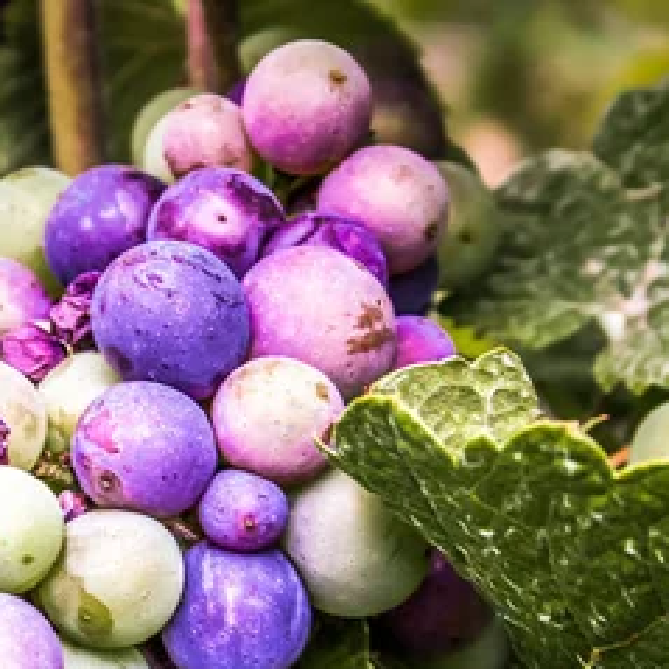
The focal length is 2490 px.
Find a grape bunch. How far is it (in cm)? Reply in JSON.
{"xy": [99, 460], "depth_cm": 23.1}
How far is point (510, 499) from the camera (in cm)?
22.6
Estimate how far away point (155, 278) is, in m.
0.233
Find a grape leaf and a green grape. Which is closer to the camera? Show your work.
Grape leaf: pixel (653, 228), depth ≈ 30.3 cm
Green grape: pixel (113, 580), depth ≈ 23.0 cm
Depths: 23.0 < 30.3
Closer: green grape
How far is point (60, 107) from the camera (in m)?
0.297
